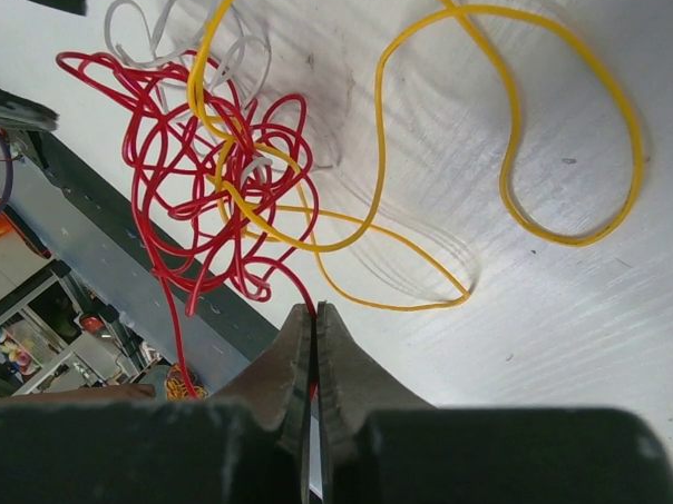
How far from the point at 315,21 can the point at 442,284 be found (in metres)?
0.110

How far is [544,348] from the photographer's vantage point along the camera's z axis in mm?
186

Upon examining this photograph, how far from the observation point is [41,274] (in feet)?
8.523

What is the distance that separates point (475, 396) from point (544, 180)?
142 mm

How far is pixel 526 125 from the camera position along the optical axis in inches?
5.10

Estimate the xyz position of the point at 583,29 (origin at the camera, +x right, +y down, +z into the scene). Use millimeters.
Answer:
(54, -49, 107)

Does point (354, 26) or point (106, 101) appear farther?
point (106, 101)

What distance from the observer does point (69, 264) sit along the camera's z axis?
2.630 ft

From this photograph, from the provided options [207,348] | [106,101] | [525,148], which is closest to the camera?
[525,148]

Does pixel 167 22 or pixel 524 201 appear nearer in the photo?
pixel 524 201

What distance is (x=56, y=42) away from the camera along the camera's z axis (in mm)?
267

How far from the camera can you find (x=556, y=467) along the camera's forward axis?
3.1cm

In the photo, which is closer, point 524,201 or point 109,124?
point 524,201

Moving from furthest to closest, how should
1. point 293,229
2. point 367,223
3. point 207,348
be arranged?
1. point 207,348
2. point 293,229
3. point 367,223

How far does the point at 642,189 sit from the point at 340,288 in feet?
0.510

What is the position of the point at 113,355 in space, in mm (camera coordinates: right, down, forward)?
(-499, 231, 1050)

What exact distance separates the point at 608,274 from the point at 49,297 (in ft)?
9.944

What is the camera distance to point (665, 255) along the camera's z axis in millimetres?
130

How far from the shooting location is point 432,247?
7.35 inches

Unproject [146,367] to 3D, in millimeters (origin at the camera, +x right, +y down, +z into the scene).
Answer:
(-423, 258, 1050)

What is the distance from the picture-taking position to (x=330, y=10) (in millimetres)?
143

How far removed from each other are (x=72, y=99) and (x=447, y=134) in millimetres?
269

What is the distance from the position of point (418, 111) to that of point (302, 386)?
0.321ft
